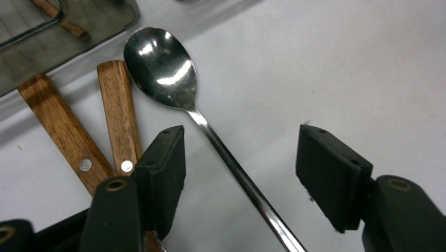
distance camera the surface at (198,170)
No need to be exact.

133 millimeters

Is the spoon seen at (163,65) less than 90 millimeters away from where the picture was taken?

no

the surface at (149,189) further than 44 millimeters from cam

yes

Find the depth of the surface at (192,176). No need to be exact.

132 millimeters

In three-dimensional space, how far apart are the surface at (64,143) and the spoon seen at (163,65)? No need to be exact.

66 millimeters

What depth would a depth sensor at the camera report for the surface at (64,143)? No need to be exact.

116 millimeters

